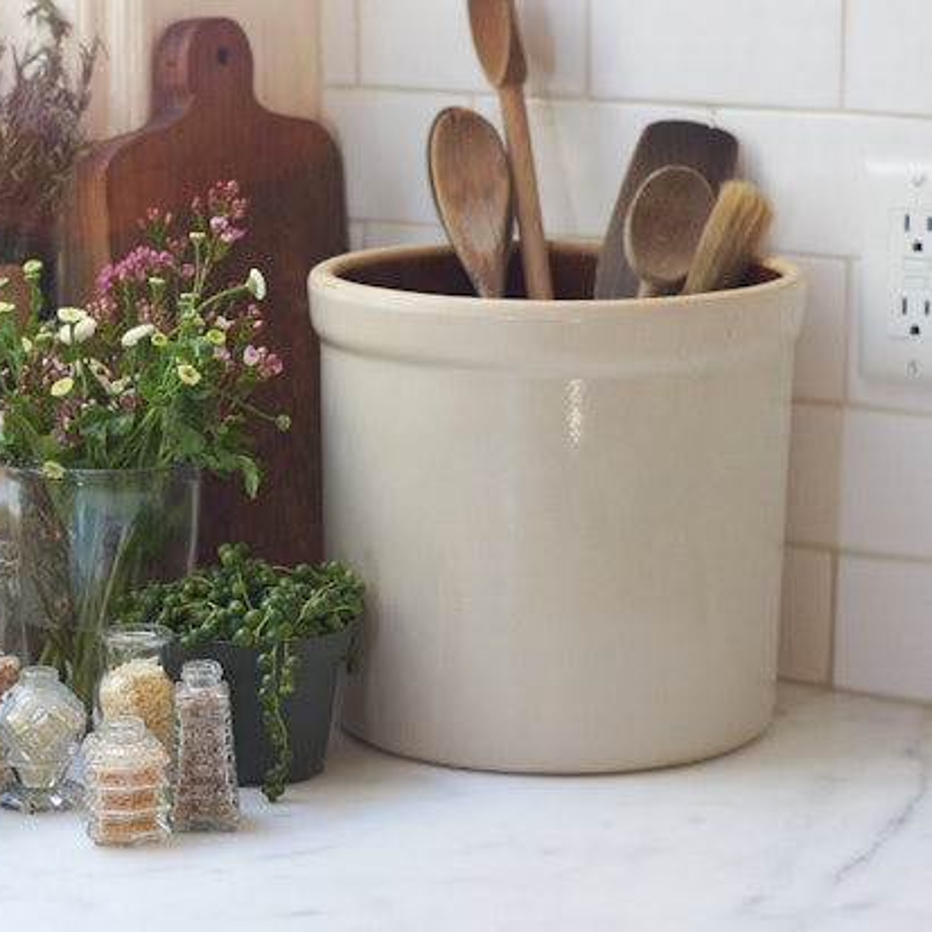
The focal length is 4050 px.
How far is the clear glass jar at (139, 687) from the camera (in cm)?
196.1
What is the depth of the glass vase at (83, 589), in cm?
203.4
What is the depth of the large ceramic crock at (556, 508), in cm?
199.7
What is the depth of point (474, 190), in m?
2.110
